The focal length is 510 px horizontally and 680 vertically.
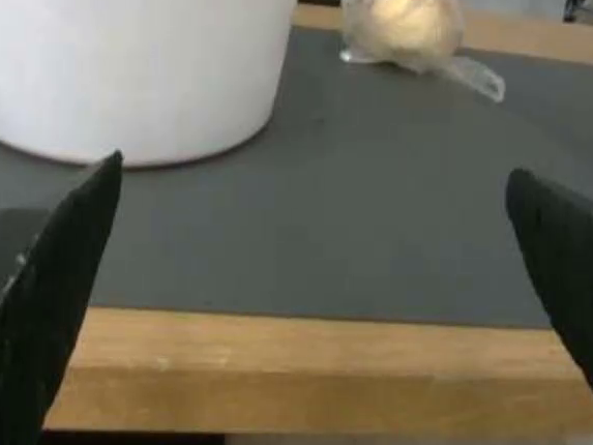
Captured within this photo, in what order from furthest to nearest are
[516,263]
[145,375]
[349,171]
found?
[349,171] → [516,263] → [145,375]

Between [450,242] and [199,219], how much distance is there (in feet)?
0.39

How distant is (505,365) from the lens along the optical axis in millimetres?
188

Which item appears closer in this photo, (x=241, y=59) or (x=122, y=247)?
(x=122, y=247)

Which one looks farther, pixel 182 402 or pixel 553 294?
pixel 182 402

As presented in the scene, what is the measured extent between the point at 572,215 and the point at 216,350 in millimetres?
113

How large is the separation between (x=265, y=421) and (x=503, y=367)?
3.44 inches

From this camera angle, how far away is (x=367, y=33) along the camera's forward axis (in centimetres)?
42.6

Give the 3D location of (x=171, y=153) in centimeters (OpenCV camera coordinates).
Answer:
(-6.1, -2.5, 24.2)

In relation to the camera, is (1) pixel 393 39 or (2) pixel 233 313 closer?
(2) pixel 233 313

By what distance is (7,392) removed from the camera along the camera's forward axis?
7.9 centimetres

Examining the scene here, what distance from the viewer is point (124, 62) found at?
0.684ft

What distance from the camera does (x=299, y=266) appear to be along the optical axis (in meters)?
0.21

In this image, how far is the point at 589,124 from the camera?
0.41m

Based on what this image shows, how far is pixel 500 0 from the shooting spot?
3070 mm

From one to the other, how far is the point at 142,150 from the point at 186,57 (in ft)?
0.14

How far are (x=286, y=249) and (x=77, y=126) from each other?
0.10 m

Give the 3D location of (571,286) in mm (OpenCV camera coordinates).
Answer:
(56, 10, 106)

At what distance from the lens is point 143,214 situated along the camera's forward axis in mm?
219

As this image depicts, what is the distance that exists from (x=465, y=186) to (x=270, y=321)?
0.497 feet

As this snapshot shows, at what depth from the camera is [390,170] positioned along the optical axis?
29.0cm

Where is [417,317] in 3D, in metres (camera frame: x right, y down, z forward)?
(0.047, 0.027, 0.198)

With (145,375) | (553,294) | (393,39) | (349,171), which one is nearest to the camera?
(553,294)
